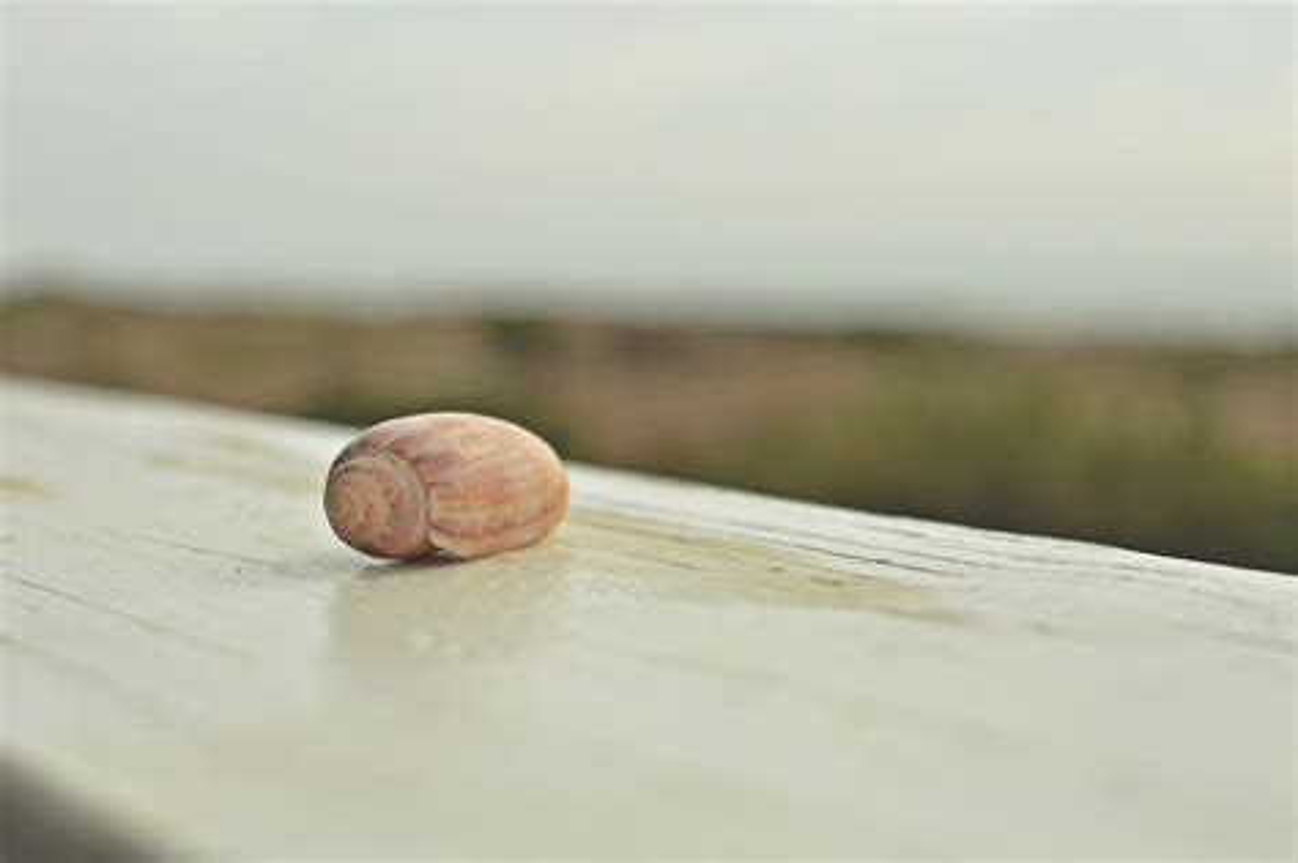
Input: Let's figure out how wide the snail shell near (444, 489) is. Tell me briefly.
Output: 1.3cm or so.
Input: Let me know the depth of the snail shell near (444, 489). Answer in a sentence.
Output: I'd estimate 21.1cm.
